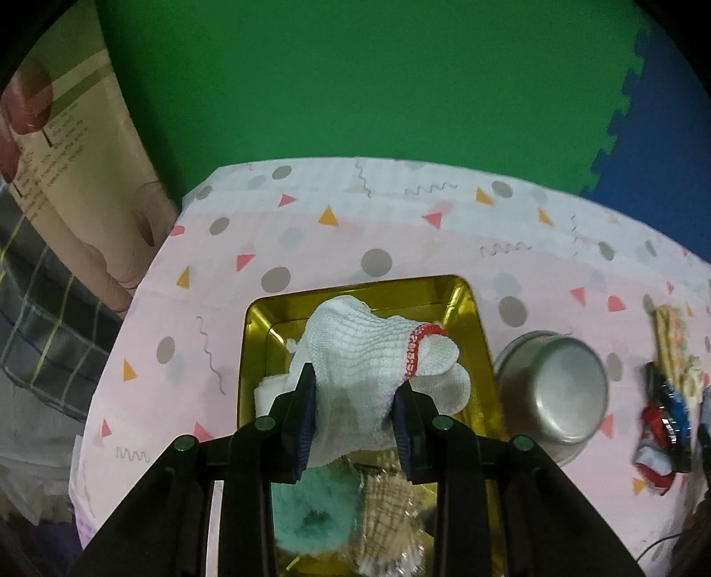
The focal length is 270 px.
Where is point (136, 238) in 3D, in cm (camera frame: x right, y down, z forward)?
(-36.5, -10.5, 34.4)

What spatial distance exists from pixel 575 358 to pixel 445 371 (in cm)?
13.5

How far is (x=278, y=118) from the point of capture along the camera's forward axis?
1.082ft

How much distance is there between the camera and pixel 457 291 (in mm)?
201

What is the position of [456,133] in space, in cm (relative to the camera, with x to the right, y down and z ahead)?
(13.4, -22.0, 29.4)

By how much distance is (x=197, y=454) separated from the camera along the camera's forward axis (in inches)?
2.48

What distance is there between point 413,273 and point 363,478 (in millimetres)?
186

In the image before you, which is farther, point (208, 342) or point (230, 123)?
point (230, 123)

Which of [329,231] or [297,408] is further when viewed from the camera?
[329,231]

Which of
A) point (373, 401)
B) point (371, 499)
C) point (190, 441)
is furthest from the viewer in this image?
point (371, 499)

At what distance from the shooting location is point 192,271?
11.68 inches

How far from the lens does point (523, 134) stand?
259 mm

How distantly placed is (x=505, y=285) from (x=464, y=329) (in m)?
0.085

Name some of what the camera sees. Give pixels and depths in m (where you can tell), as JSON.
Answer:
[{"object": "steel bowl", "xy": [556, 400], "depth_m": 0.149}, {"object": "tan checked cloth", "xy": [391, 502], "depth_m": 0.138}, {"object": "red cuff band", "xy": [413, 355]}, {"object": "open gold tin", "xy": [471, 311], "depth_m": 0.187}, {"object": "white folded cloth", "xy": [269, 393]}]

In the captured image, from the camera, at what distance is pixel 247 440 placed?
0.228 feet

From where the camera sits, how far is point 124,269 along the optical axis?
0.323m

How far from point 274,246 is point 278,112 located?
218mm

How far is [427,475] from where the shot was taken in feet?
0.215
